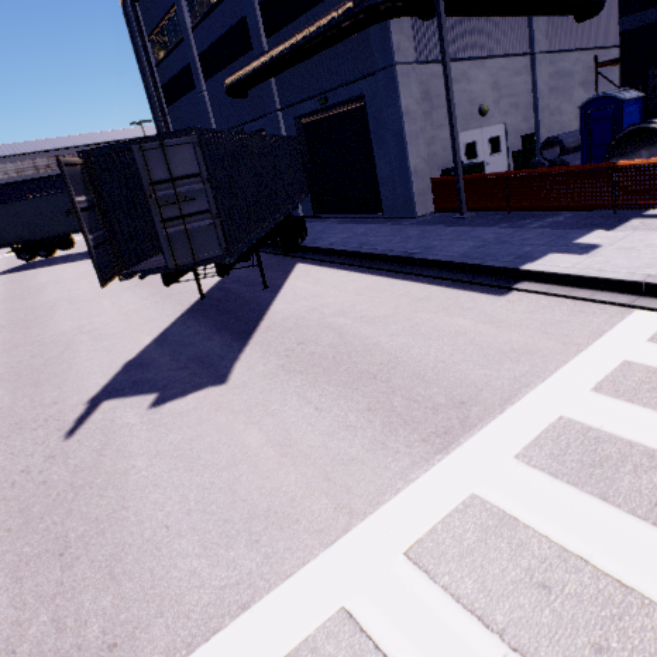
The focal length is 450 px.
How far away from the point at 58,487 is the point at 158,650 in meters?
2.74

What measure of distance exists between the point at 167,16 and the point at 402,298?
2821 cm

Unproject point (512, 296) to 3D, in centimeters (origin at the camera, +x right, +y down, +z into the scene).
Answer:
(318, -59, 772)

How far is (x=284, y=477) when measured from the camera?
15.3ft

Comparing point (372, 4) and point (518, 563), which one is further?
point (372, 4)

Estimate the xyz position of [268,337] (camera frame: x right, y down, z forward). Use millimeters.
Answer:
(-1075, 115, 8204)

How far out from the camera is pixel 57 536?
14.9 ft

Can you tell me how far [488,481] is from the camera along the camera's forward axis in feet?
13.3

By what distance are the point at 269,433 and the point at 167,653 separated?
236cm

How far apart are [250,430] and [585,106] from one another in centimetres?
1645

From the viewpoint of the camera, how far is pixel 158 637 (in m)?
3.40

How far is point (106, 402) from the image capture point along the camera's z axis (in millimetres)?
7051

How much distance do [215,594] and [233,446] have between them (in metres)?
1.84

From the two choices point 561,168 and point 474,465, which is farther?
point 561,168

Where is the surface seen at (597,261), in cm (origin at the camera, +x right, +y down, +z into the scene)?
(469, -121, 773)

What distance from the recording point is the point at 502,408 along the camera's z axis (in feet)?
16.3

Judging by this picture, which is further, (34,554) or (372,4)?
(372,4)

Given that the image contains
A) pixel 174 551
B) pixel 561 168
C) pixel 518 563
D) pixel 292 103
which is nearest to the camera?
pixel 518 563

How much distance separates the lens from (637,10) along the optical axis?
15511 mm

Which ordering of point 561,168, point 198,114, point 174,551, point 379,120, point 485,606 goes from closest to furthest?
point 485,606 → point 174,551 → point 561,168 → point 379,120 → point 198,114

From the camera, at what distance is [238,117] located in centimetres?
2361

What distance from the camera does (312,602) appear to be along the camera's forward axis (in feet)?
11.1

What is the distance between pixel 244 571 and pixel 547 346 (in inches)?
177
